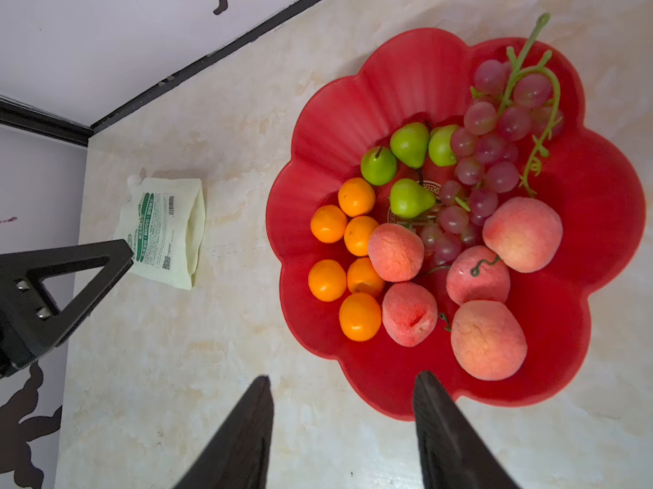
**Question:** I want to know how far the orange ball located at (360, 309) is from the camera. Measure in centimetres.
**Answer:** 23.4 cm

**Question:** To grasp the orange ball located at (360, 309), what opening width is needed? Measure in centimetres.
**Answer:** 3.1 cm

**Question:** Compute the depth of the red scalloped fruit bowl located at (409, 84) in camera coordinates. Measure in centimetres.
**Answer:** 25.6 cm

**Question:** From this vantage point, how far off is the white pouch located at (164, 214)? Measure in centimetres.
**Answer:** 43.0 cm

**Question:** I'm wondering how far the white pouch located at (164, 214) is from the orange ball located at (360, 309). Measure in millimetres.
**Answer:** 330 mm

